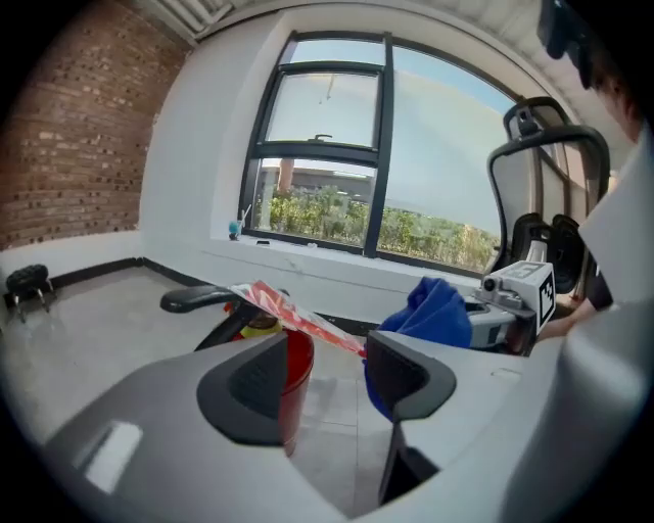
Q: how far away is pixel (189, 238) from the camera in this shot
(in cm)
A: 81.6 cm
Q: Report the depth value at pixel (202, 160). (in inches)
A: 28.2 in
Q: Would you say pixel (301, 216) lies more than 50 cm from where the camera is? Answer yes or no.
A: yes
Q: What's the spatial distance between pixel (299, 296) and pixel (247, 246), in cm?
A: 38.1 cm
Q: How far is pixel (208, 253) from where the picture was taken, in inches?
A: 31.9 in
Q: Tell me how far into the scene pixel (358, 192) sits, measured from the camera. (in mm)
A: 992 mm
